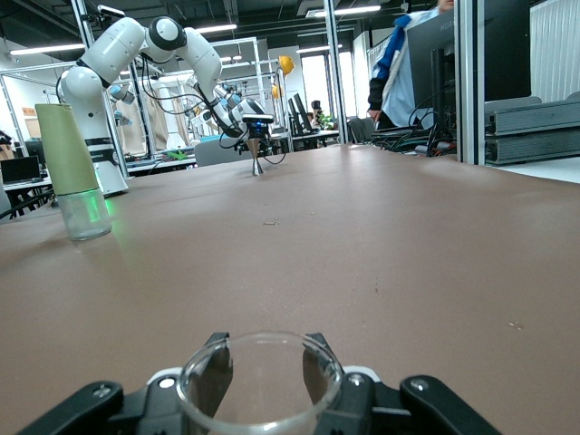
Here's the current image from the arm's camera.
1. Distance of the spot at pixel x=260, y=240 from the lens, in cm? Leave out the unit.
47.9
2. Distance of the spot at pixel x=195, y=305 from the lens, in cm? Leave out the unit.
32.0
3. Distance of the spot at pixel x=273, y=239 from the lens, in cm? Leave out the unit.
47.5
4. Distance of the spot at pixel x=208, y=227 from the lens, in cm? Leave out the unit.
58.5
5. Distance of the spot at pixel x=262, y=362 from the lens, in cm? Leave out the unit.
21.6
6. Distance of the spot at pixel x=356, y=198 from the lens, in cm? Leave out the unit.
63.8
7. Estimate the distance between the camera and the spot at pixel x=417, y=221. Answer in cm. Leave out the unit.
46.0
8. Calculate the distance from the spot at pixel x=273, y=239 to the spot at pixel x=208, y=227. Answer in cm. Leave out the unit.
15.9
